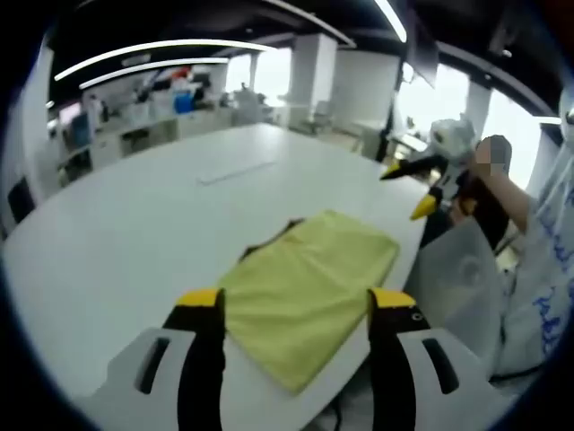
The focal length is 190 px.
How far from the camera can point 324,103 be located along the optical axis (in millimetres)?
3725

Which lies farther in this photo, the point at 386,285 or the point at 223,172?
the point at 223,172

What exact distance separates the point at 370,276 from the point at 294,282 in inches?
5.81

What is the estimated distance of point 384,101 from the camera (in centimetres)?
373.2

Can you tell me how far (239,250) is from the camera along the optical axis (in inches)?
13.89

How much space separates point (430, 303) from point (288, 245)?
0.308 metres

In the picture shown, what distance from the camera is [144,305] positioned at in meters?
0.212

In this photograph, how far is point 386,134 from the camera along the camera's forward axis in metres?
0.943

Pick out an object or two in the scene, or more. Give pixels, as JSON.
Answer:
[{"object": "table", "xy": [117, 233]}]

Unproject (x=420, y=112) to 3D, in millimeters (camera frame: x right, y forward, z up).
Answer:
(2673, 3018, 2066)

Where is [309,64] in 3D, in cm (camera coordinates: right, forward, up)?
(35.9, 345.8, 335.4)

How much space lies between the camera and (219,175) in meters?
0.587

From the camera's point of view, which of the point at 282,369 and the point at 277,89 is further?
the point at 277,89

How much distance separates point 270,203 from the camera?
19.30 inches

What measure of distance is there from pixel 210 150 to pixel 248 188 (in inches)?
15.64

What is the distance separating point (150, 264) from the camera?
28.0 cm

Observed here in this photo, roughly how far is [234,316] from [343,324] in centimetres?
16.2

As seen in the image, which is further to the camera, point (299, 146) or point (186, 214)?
point (299, 146)
